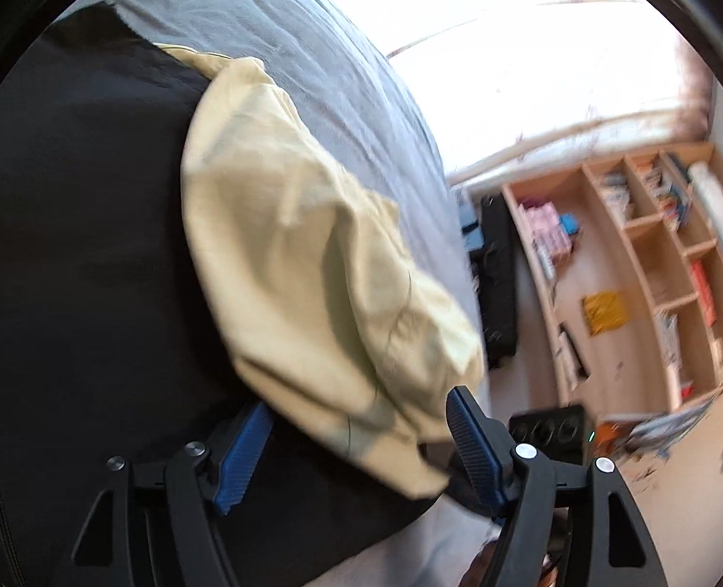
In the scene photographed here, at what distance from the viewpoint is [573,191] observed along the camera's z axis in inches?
48.56

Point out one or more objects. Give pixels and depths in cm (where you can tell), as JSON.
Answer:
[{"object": "pale yellow cotton garment", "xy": [311, 258]}, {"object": "large black cloth", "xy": [85, 229]}, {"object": "black case", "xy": [499, 277], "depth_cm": 115.1}]

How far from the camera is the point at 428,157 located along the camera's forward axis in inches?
31.90

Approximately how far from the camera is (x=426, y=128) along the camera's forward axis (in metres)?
0.95

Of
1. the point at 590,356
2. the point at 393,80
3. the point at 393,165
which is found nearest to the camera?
the point at 393,165

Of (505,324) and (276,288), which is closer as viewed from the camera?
(276,288)

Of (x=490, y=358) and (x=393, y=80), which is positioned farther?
(x=490, y=358)

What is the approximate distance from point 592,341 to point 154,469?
1.48 metres

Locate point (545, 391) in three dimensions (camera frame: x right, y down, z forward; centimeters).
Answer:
(83.4, 42.8, 109.6)

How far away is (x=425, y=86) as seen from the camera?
3.351ft

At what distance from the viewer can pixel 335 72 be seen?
35.3cm

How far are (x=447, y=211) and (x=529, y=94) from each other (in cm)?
86.3

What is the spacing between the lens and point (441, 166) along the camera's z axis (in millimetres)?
995

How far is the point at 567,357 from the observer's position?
95.6 cm

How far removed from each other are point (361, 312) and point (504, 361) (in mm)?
1351

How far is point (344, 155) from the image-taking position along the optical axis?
0.30 meters

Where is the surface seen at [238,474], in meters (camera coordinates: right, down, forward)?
(-0.036, 0.051, 0.068)

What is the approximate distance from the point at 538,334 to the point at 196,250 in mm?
1428
